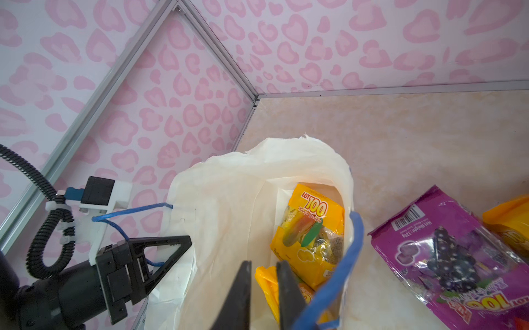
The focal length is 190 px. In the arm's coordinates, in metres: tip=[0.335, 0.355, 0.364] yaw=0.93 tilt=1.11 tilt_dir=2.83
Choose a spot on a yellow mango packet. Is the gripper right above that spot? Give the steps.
Yellow mango packet: pixel (307, 242)
Going straight down, the gripper lands at: (362, 281)
Gap right in the image ≈ -0.066 m
Gap up in the image ≈ 0.058 m
Image right, in the arm's axes = (cos(yaw), sin(yaw)) = (cos(0.93), sin(0.93)) = (0.598, 0.802)
Image up, in the arm's axes = (-sin(yaw), cos(yaw)) = (-0.802, 0.598)
Move = gap right · image right + gap up · image up = -0.066 · (0.598, 0.802) + 0.058 · (-0.802, 0.598) = (-0.086, -0.018) m
Target = tip + move = (0.335, 0.355) + (-0.086, -0.018) = (0.249, 0.337) m
Length of the move = √((-0.086)² + (-0.018)²) = 0.088 m
Lined up (within 0.02 m)? 0.088 ≥ 0.02, so no
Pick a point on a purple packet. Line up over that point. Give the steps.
Purple packet: pixel (456, 266)
Going straight down, the gripper lands at: (362, 281)
Gap right in the image ≈ 0.128 m
Gap up in the image ≈ 0.013 m
Image right, in the arm's axes = (cos(yaw), sin(yaw)) = (cos(0.93), sin(0.93)) = (0.598, 0.802)
Image up, in the arm's axes = (-sin(yaw), cos(yaw)) = (-0.802, 0.598)
Move = gap right · image right + gap up · image up = 0.128 · (0.598, 0.802) + 0.013 · (-0.802, 0.598) = (0.066, 0.110) m
Target = tip + move = (0.335, 0.355) + (0.066, 0.110) = (0.401, 0.465) m
Length of the move = √(0.066² + 0.110²) = 0.128 m
Lined up already (within 0.02 m)? 0.128 ≥ 0.02, so no
